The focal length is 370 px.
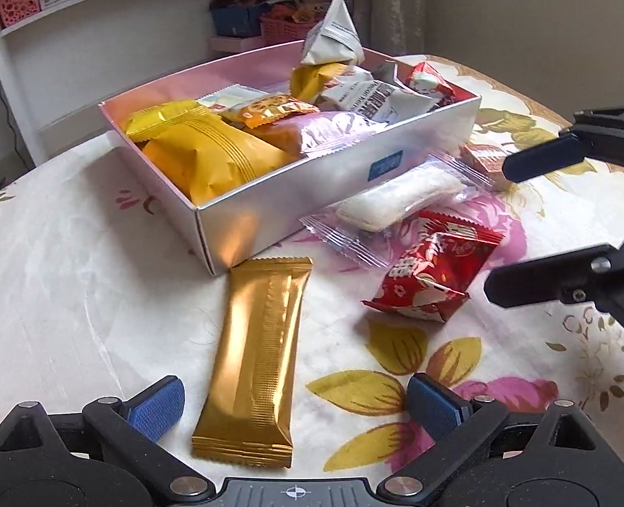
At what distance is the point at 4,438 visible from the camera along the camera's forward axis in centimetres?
5.6

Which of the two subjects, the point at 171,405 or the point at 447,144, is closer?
the point at 171,405

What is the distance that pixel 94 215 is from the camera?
22.5cm

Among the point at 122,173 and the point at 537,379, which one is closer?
the point at 537,379

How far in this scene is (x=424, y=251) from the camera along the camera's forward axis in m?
0.17

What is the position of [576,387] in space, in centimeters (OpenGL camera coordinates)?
(13.9, -6.5, -14.4)

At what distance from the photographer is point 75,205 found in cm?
23.2

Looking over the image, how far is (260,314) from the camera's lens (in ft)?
0.55

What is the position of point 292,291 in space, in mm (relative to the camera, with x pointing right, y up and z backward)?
(-10, -19, -180)

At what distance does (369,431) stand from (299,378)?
0.04m

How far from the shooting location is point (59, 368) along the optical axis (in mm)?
148

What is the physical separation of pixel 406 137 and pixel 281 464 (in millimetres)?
200

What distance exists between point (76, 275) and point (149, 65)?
3.561 ft

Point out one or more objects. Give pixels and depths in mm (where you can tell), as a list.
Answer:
- flowered tablecloth [52, 270]: 191 mm
- red packet [433, 268]: 163 mm
- gold bar wrapper [256, 363]: 151 mm
- clear-wrapped white bar [391, 204]

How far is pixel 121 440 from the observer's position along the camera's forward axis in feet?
0.22

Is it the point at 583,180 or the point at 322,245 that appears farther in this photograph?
the point at 583,180

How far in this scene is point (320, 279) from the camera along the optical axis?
0.629 feet

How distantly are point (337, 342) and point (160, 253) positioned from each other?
115 mm
